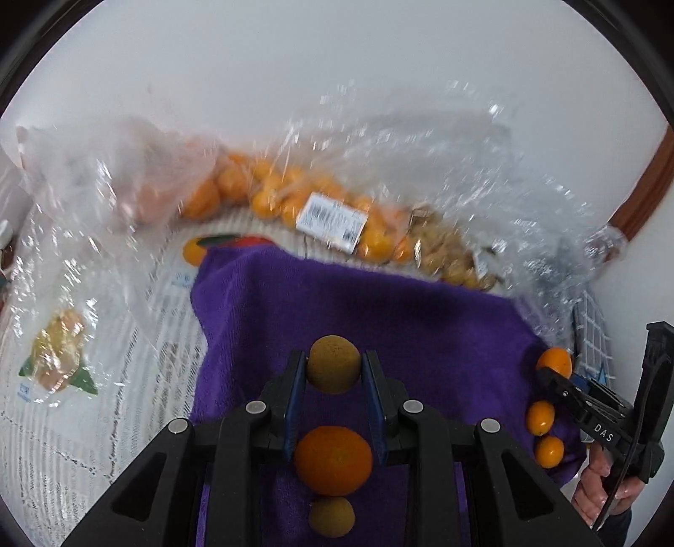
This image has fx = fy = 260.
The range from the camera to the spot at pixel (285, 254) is 6.7 inches.
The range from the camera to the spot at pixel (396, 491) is 4.9 inches.
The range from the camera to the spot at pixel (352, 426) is 5.7 inches.
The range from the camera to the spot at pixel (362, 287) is 7.3 inches.
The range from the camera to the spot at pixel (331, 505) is 3.9 inches.
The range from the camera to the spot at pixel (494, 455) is 2.0 inches.
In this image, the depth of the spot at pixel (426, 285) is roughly 7.9 inches.
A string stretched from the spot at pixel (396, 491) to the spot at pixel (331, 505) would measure 2.0 inches.
